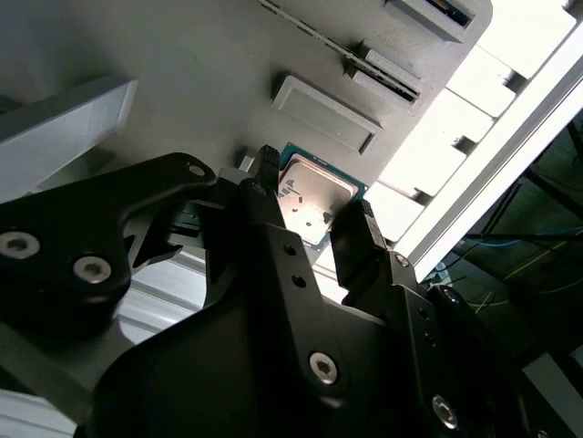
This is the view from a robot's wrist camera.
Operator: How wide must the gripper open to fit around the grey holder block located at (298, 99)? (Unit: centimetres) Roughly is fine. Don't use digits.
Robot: two centimetres
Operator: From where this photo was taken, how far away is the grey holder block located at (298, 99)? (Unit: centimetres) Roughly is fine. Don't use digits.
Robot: eighteen centimetres
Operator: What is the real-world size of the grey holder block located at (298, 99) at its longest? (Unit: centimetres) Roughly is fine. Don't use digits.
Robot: six centimetres
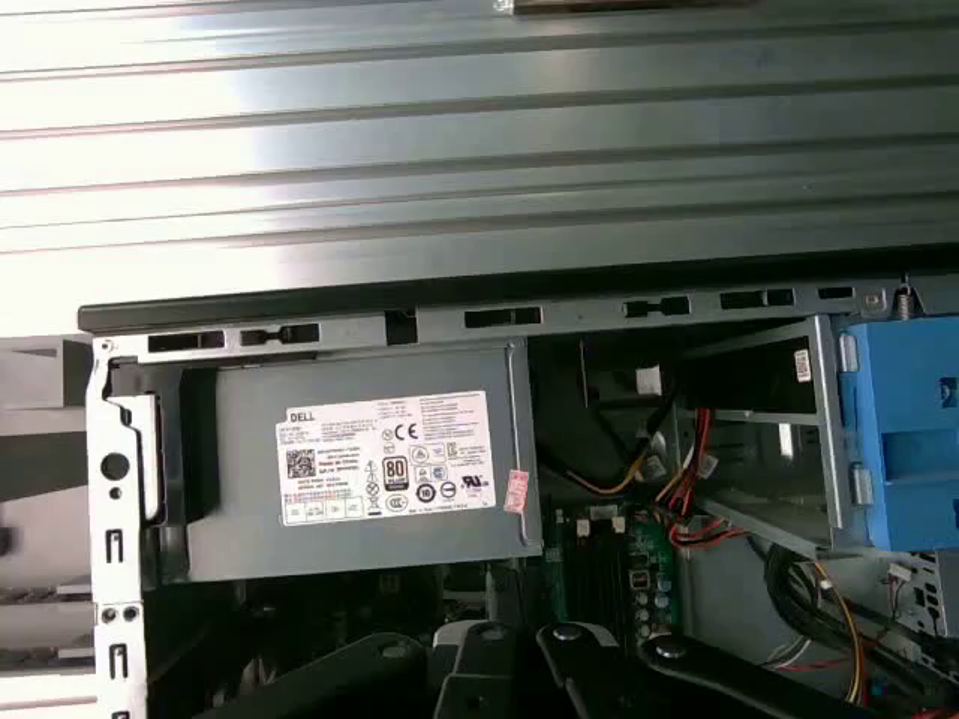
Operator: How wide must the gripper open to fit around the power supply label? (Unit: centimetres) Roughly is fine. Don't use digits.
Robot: four centimetres
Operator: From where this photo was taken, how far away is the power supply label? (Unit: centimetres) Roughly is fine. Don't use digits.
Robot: twenty-two centimetres
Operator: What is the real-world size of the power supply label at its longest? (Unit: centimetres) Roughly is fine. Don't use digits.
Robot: eight centimetres
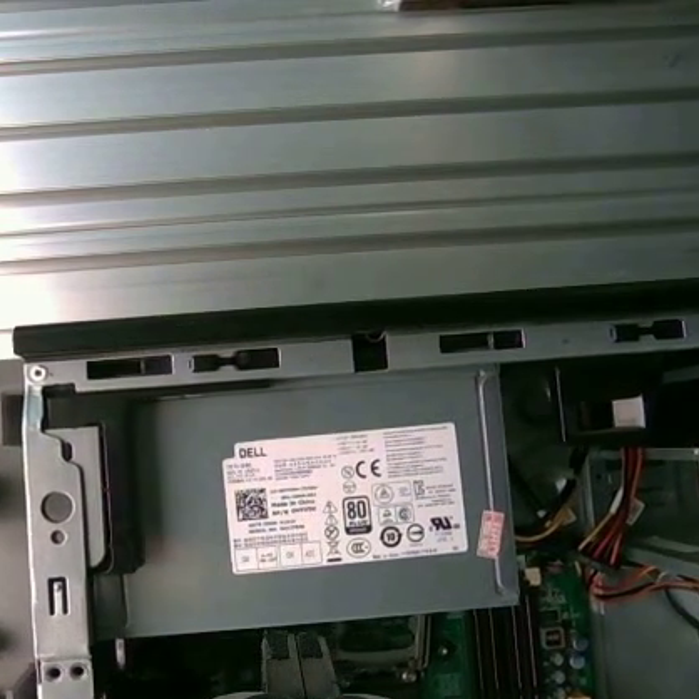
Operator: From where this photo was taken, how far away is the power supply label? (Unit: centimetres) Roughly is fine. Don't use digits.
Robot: twenty-two centimetres
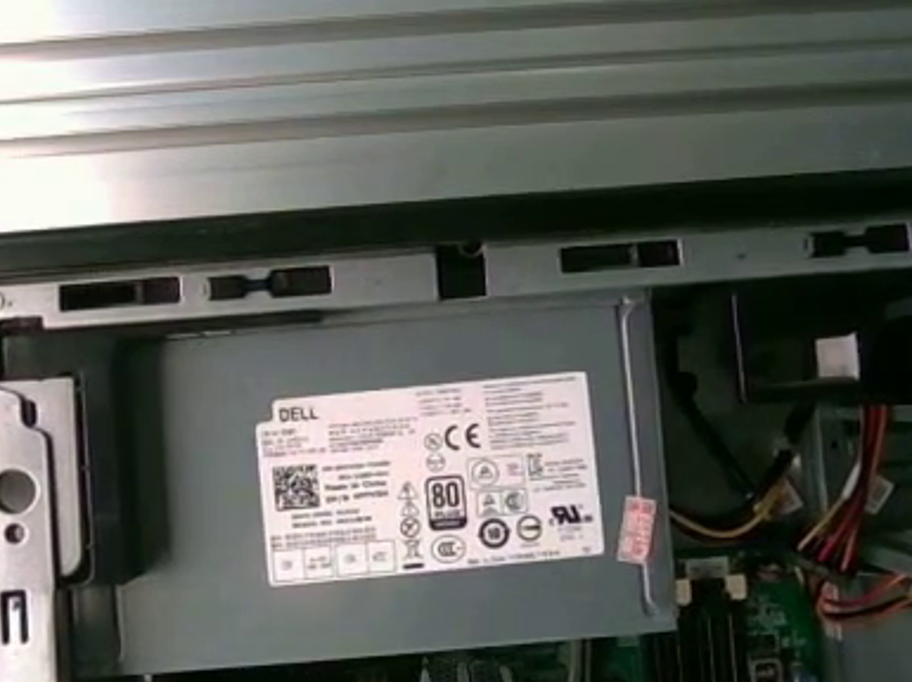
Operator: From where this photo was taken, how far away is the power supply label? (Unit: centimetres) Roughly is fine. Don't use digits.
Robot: twenty-two centimetres
